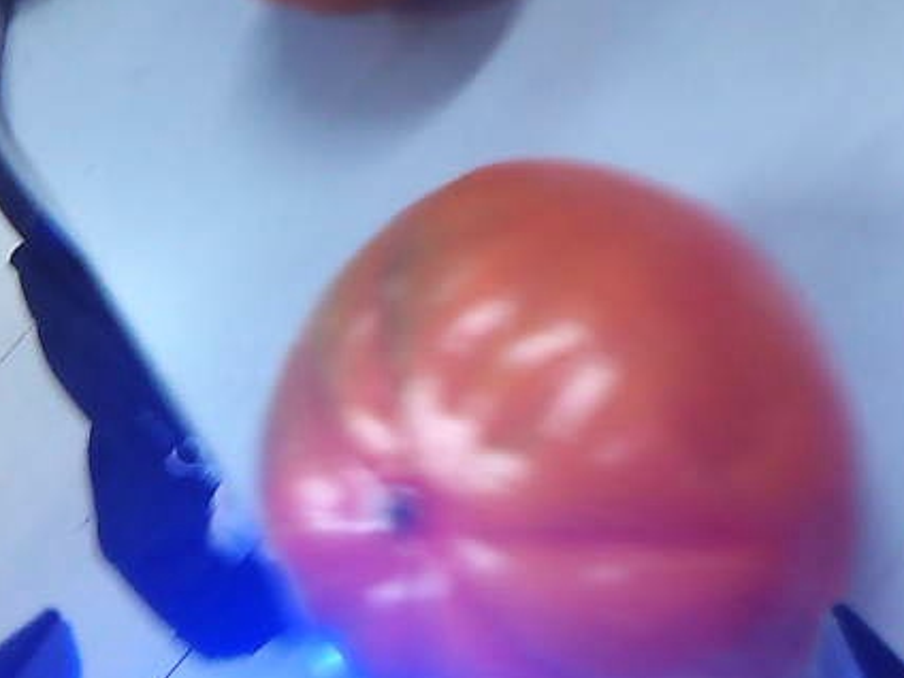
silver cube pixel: Not found
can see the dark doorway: False
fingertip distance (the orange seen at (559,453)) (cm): 2
